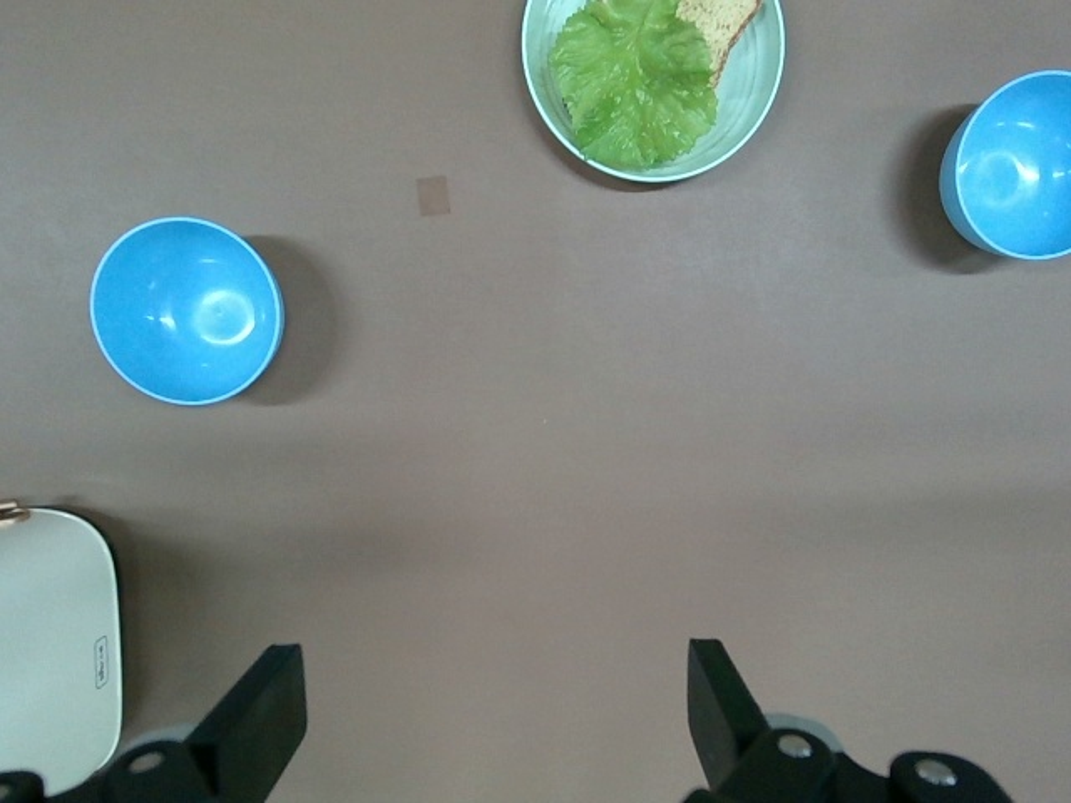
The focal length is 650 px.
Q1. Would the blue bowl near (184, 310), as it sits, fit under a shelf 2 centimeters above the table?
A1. No.

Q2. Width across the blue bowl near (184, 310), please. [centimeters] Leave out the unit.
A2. 13.3

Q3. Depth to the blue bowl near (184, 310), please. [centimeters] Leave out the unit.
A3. 50.5

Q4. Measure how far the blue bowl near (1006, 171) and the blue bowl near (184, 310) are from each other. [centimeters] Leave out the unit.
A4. 66.1

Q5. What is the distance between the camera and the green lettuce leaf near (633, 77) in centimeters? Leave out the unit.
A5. 47.7

